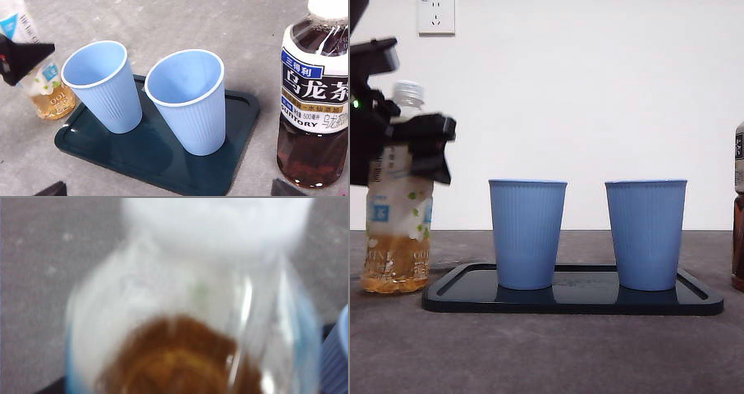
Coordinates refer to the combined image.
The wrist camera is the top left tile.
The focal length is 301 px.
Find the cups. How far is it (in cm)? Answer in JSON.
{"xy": [100, 85], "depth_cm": 33.9}
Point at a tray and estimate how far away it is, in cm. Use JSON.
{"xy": [170, 172], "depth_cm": 35.8}
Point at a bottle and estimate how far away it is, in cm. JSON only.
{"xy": [50, 98], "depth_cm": 44.4}
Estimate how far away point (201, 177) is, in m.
0.343
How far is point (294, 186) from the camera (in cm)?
31.6
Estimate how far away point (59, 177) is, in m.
0.402
